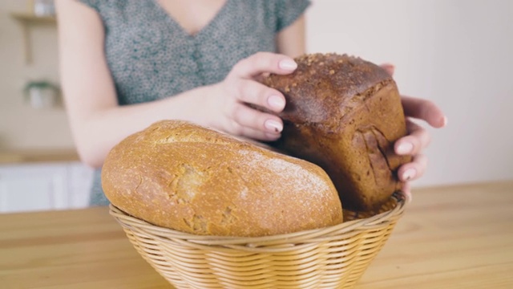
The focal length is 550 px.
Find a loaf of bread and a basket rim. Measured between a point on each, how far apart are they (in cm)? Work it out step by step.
Loaf of bread: pixel (215, 183), depth ≈ 53.6 cm
Basket rim: pixel (260, 239), depth ≈ 50.2 cm
Offset across the image ≈ 6.6 cm
Depth offset = 53.6 − 50.2 = 3.4 cm
Straight-line distance = √(offset across the image² + depth offset²) = √(6.6² + 3.4²) = 7.4 cm
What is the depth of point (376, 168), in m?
0.678
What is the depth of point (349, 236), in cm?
53.5
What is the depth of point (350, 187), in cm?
67.3
